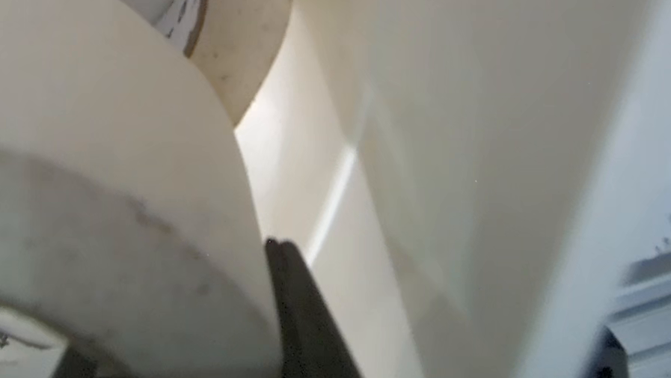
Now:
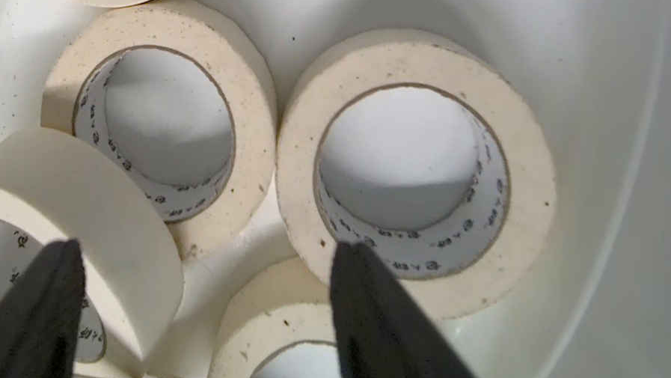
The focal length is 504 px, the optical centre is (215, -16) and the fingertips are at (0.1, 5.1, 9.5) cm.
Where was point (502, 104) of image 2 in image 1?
out of view
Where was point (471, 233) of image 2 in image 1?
[184, 20]
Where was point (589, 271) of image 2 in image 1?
[368, 28]
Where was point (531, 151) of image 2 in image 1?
out of view
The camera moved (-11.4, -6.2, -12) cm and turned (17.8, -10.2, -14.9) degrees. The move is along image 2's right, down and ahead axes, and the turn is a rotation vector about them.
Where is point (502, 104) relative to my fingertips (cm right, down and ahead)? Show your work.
In image 1: out of view, so can't triangulate
Estimated depth: about 21.7 cm
Right of the camera: about 12.4 cm
Down from the camera: about 4.8 cm
From the fingertips = (right, down, depth) - fingertips = (12.4, 4.8, 21.7) - (0.1, 5.1, 9.5) = (12.3, -0.3, 12.2) cm
Between the fingers? no
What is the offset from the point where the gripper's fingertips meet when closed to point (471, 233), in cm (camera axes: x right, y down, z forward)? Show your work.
In image 1: (184, 20)
Lens distortion: small
With the camera's turn undone = (184, 20) rotated by (-17.8, 10.2, 14.9) degrees = (244, 187)
Shift in x = 244 - 471 = -227 px
Pixels from centre = 244 - 215 = 29 px
Depth = (focal length * move right - pixels from centre * move ahead) / shift = (504 * (-11.4) - 29 * (-12)) / (-227) = (-5745.6 - (-348)) / (-227) = -5397.6 / (-227) = 23.8 cm
Right of the camera: about 12.2 cm
Down from the camera: about 11.0 cm
From the fingertips = (right, down, depth) - fingertips = (12.2, 11.0, 23.8) - (0.1, 5.1, 9.5) = (12.1, 5.9, 14.3) cm
Between the fingers? no
